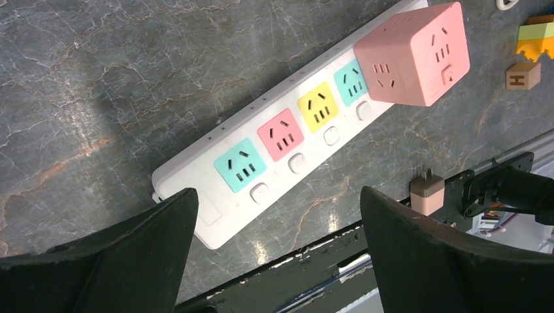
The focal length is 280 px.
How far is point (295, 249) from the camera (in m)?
0.315
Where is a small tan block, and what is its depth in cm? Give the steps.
Position in the image: (523, 75)
Edges: (523, 62), (523, 89)
Size in the image = 89 - 62 = 27 px
Real size ≈ 4.1 cm
Distance from the camera = focal length * real size / size in the image = 280 * 4.1 / 27 = 42.5 cm
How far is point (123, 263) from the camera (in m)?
0.078
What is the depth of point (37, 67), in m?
0.174
